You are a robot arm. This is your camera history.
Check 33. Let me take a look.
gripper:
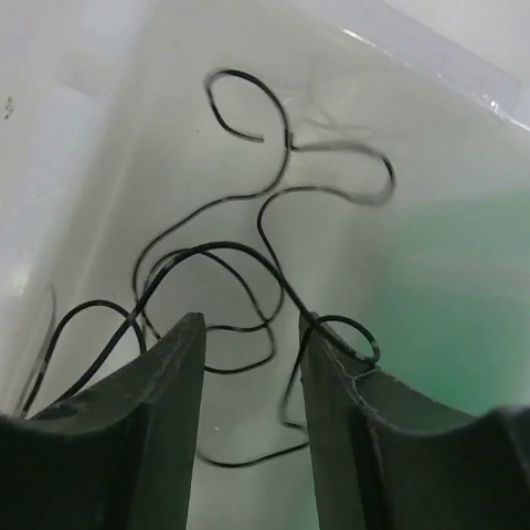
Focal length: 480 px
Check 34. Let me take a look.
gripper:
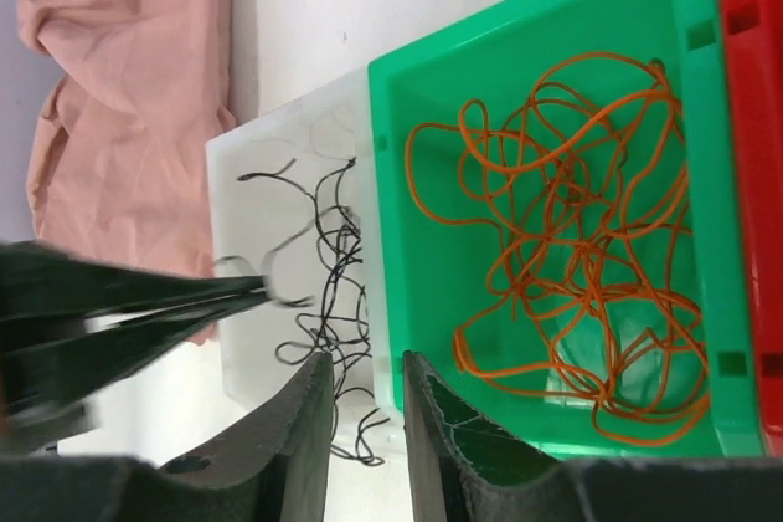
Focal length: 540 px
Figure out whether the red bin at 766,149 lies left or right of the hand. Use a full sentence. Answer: Measured against the claw, the red bin at 766,149 lies right.
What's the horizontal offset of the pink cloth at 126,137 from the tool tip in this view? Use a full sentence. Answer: Lining my fingers up with the pink cloth at 126,137 takes a sideways move of 22.4 centimetres left.
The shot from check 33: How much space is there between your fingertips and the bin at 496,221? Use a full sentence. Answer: Measured at the fingertips, my distance to the bin at 496,221 is 7.5 centimetres.
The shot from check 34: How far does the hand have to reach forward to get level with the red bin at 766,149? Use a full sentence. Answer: The remaining forward travel before the fingers are even with the red bin at 766,149 is 3.3 centimetres.
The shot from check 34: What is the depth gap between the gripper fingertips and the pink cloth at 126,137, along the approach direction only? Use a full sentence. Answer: Along where the gripper points, the separation between its tips and the pink cloth at 126,137 is 34.7 centimetres.
